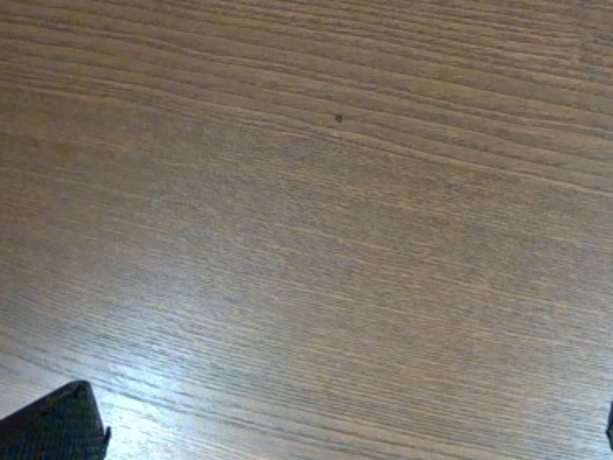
Tell me if the surface at (23, 7) is farther away than the surface at (458, 98).
(a) Yes
(b) No
a
From where this photo was taken, how far away is the surface at (580, 213)?
(a) 0.466 meters
(b) 0.223 meters
b
What distance is there between the surface at (261, 43) and the surface at (282, 40)?
0.011 meters
Does the surface at (567, 279) lie beyond 0.1 meters of the camera?
(a) Yes
(b) No
a
